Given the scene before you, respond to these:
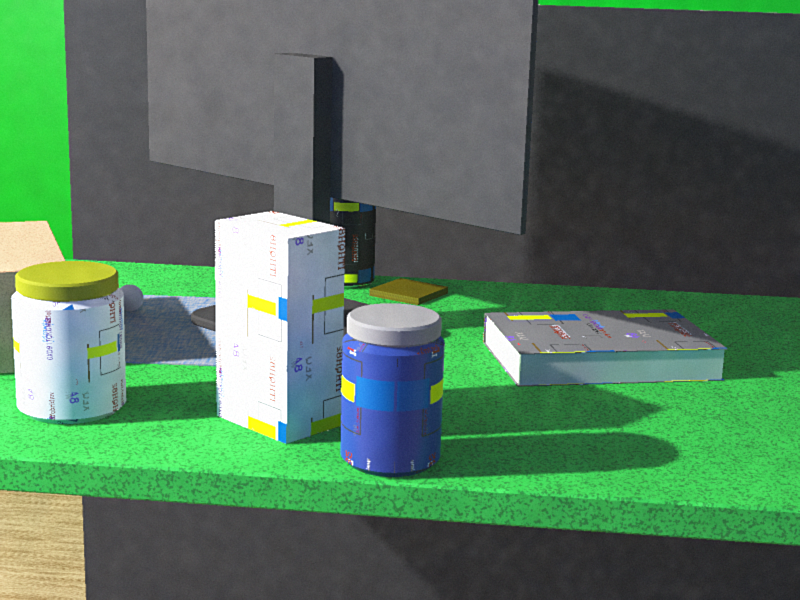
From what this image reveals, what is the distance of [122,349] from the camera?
1088 millimetres

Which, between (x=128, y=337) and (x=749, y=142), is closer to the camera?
(x=128, y=337)

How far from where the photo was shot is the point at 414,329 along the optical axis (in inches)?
37.50

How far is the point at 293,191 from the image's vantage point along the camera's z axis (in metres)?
1.293

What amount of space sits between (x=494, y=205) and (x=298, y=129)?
229mm

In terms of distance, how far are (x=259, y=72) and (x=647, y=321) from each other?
1.535 feet

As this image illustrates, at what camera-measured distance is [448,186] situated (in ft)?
3.921

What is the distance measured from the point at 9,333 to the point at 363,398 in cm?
38.9

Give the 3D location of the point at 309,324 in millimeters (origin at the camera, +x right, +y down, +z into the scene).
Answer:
(-72, 19, 1031)

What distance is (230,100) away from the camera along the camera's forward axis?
4.496 feet

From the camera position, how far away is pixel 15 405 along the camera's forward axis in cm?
110.8

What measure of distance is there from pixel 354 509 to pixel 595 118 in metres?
0.886

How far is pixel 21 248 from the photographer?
1246 mm

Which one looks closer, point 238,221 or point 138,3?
point 238,221

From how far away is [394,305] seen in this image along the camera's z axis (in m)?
1.009

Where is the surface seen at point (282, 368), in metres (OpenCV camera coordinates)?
(-0.093, 0.054, 1.026)

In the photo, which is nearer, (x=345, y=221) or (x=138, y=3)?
(x=345, y=221)
